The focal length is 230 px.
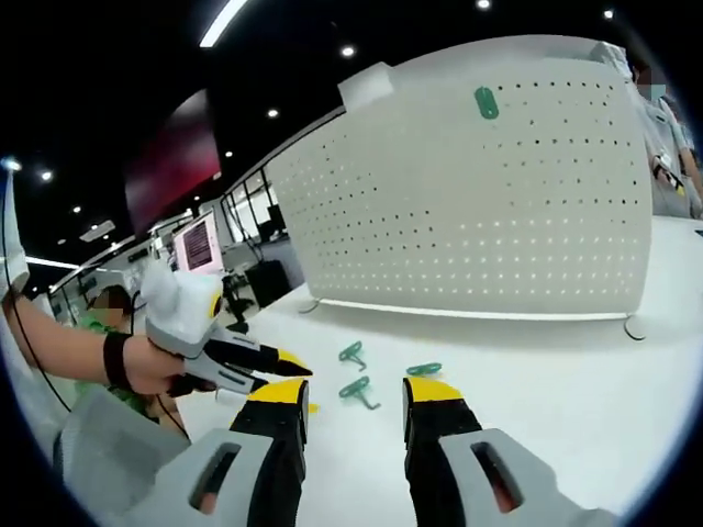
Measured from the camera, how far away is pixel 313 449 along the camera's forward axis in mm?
200

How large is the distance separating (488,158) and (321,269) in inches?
16.00

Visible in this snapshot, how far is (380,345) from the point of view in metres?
0.36

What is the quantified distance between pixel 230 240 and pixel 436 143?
607.6 centimetres

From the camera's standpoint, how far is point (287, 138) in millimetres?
3989

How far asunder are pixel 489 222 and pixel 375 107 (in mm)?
239

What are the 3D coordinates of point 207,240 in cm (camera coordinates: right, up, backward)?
(-54.3, 11.2, -72.2)

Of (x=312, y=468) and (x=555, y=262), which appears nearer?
(x=312, y=468)

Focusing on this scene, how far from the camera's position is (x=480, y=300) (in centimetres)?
32.7

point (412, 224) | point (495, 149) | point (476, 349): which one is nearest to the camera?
point (495, 149)

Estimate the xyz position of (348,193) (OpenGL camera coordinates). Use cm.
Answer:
(-1.1, 13.7, -39.2)

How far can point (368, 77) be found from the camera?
2063mm

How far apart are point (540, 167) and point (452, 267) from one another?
203 millimetres

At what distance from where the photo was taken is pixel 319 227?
47.3 centimetres

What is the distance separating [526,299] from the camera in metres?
0.28

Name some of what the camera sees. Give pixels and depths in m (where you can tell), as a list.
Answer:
- pegboard (472, 220): 0.287 m
- person (665, 121)
- monitor (198, 247): 0.743 m
- loose hooks (358, 390): 0.270 m

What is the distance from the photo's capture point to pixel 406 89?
248mm

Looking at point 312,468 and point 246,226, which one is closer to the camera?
point 312,468
